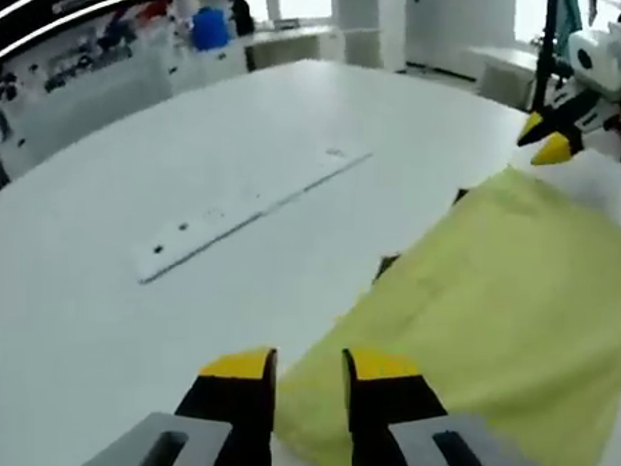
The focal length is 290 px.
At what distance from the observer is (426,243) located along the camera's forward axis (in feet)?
0.75

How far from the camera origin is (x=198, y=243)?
9.81 inches

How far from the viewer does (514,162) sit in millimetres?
336

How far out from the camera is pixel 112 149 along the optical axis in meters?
0.45

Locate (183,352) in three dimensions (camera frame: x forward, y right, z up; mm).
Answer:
(173, -85, -81)

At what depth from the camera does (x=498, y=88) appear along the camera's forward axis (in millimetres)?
1552

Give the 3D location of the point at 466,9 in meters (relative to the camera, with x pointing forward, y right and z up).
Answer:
(2.855, 2.257, 3.192)

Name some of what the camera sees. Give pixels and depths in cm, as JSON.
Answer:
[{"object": "white tabletop", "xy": [89, 287], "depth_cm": 21.2}, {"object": "pale yellow garment", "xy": [505, 294], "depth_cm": 18.2}]

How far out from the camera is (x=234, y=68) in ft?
6.47

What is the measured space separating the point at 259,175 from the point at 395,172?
0.509 feet

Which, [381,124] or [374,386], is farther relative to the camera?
[381,124]

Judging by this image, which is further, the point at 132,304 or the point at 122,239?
the point at 122,239

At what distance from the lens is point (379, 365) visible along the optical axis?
0.09 m

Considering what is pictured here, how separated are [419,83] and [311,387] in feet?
2.30

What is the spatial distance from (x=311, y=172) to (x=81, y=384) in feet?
1.01

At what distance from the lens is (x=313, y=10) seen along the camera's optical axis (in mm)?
4084

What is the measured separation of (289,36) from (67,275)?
2.71 meters

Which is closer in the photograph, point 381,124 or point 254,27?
point 381,124
